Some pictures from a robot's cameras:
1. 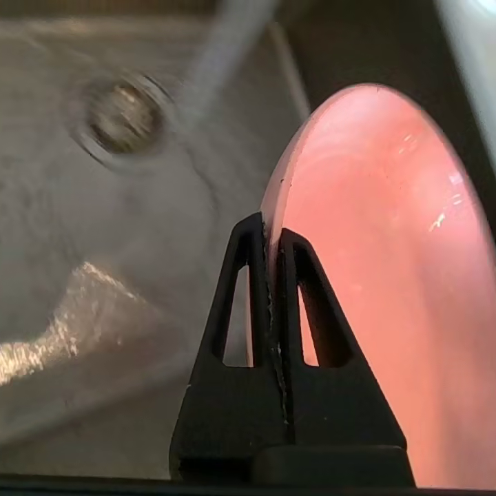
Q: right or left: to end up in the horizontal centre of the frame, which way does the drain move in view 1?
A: right
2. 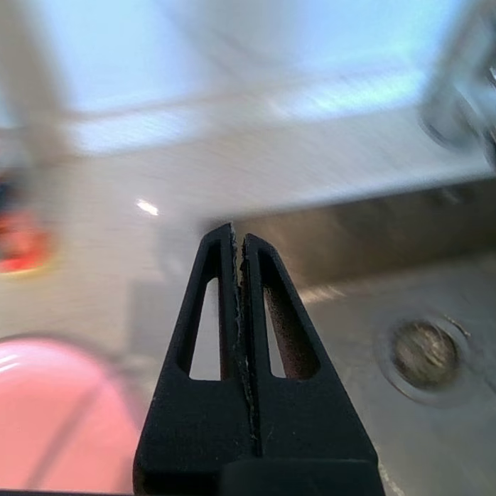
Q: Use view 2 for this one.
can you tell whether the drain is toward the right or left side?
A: right
